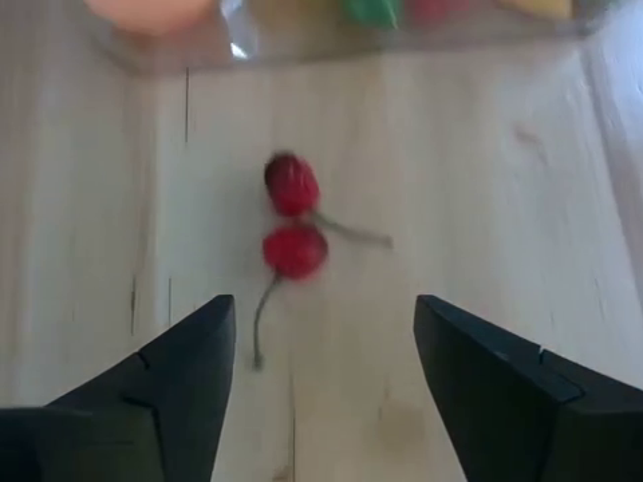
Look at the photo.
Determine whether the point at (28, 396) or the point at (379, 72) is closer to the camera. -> the point at (28, 396)
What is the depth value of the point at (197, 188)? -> 6.2in
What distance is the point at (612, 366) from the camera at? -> 6.3in
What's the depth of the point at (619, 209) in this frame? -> 6.9in
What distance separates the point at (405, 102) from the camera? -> 6.9in
